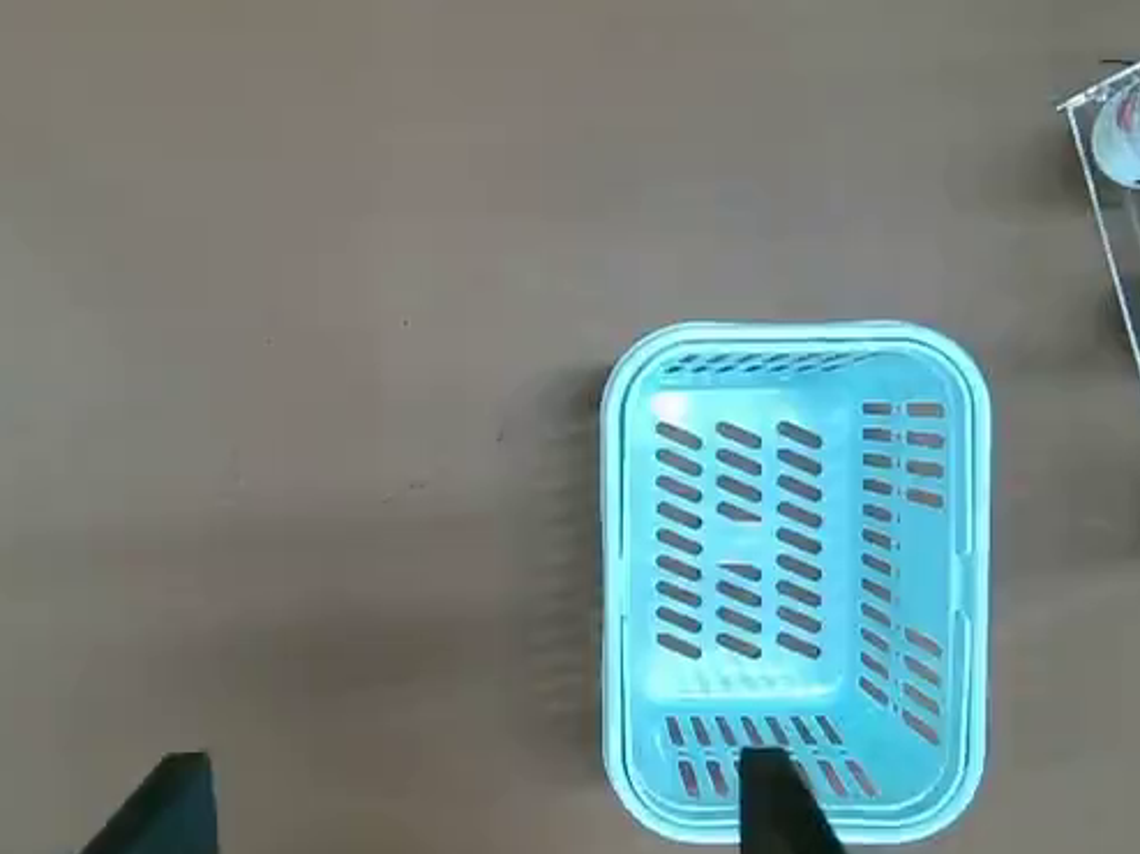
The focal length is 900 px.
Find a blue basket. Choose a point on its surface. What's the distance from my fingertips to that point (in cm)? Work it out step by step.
Where the fingertips would meet: at (484, 755), depth ≈ 15.6 cm
Blue basket: at (799, 478), depth ≈ 61.1 cm
Ahead = object depth − fingertip depth = 61.1 − 15.6 = 45.5 cm
Right of the fingertips ≈ 19.0 cm
Down from the fingertips ≈ -3.0 cm
Total distance = √(ahead² + right² + down²) = √(45.5² + 19.0² + (-3.0)²) = 49.4 cm
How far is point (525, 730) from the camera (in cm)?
62.5
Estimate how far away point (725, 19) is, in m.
0.60
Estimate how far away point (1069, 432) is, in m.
0.61
